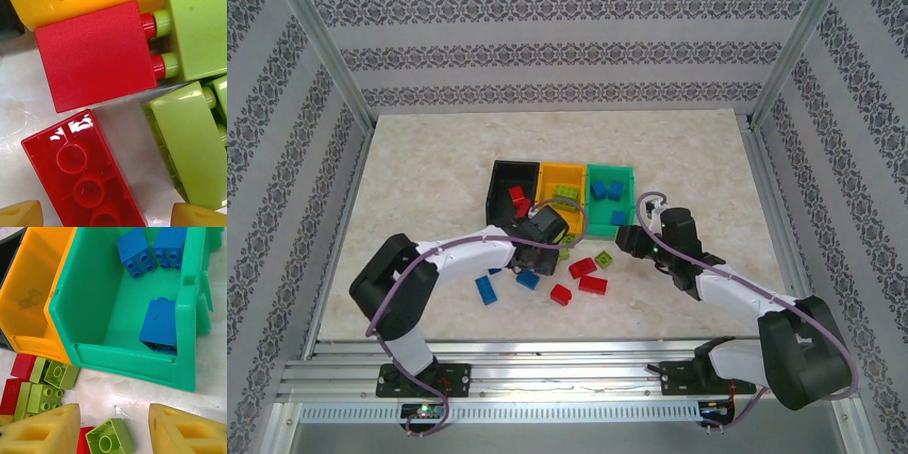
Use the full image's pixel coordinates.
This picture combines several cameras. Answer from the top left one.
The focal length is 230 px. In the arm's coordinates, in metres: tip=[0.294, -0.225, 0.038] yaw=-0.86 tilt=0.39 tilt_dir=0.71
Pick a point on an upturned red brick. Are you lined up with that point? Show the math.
Upturned red brick: at (88, 192)
Spot straight below the gripper: (106, 210)
Error right in the image ≈ -0.008 m
Error up in the image ≈ 0.007 m
Image right, in the arm's axes = (cos(yaw), sin(yaw)) = (cos(-0.86), sin(-0.86)) = (0.652, -0.758)
Image up, in the arm's axes = (-sin(yaw), cos(yaw)) = (0.758, 0.652)
Move = error right × image right + error up × image up = -0.008 × (0.652, -0.758) + 0.007 × (0.758, 0.652) = (0.000, 0.011) m
Target = tip + move = (0.294, -0.225) + (0.000, 0.011) = (0.294, -0.214) m
Distance to move = √(0.000² + 0.011²) = 0.011 m
Lined up (within 0.02 m)? 0.011 < 0.02, so yes
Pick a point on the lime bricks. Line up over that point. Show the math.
Lime bricks: at (194, 145)
Spot straight below the gripper: (106, 210)
Error right in the image ≈ 0.032 m
Error up in the image ≈ 0.029 m
Image right, in the arm's axes = (cos(yaw), sin(yaw)) = (cos(-0.86), sin(-0.86)) = (0.652, -0.758)
Image up, in the arm's axes = (-sin(yaw), cos(yaw)) = (0.758, 0.652)
Move = error right × image right + error up × image up = 0.032 × (0.652, -0.758) + 0.029 × (0.758, 0.652) = (0.043, -0.005) m
Target = tip + move = (0.294, -0.225) + (0.043, -0.005) = (0.337, -0.230) m
Distance to move = √(0.043² + (-0.005)²) = 0.043 m
Lined up before the move (within 0.02 m)? 0.043 ≥ 0.02, so no
